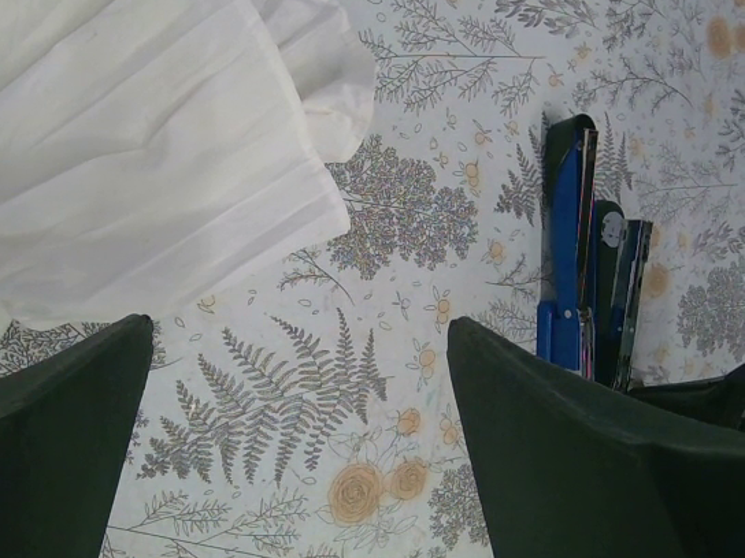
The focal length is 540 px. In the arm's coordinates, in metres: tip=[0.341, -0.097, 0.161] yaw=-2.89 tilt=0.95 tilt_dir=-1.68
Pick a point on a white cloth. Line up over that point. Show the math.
White cloth: pixel (110, 103)
Going straight down, the gripper lands at: (189, 293)
Error right in the image ≈ -0.038 m
Error up in the image ≈ 0.087 m
Image right, in the arm's axes = (cos(yaw), sin(yaw)) = (cos(-2.89), sin(-2.89)) = (-0.969, -0.249)
Image up, in the arm's axes = (-sin(yaw), cos(yaw)) = (0.249, -0.969)
Move = error right × image right + error up × image up = -0.038 × (-0.969, -0.249) + 0.087 × (0.249, -0.969) = (0.058, -0.075) m
New position = tip + move = (0.341, -0.097) + (0.058, -0.075) = (0.399, -0.172) m
Length of the move = √(0.058² + (-0.075)²) = 0.095 m
Lined up to begin with (within 0.02 m)? 0.095 ≥ 0.02, so no
